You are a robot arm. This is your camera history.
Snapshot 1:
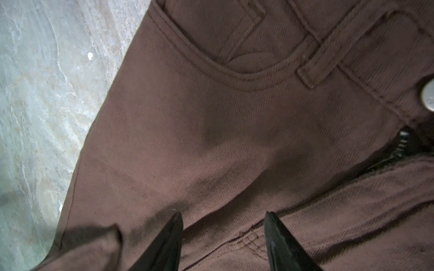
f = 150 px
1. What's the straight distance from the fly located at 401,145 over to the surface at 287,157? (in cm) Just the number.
6.0
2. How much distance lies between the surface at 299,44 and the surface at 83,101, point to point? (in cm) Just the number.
23.5
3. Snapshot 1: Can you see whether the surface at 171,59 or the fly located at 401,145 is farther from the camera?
surface at 171,59
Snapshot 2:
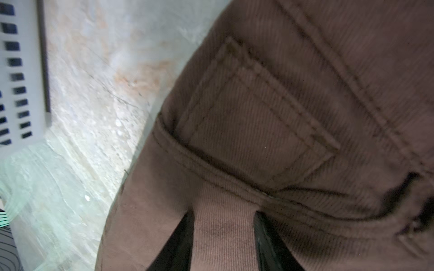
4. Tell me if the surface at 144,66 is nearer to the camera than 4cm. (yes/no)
No
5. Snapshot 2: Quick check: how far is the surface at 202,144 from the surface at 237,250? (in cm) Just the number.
7.4
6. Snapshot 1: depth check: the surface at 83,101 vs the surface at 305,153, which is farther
surface at 83,101
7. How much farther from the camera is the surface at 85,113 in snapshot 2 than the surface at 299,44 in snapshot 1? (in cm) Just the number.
4.1
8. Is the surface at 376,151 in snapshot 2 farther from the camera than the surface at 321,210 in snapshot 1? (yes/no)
No
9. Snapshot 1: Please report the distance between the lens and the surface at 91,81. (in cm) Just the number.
17.3
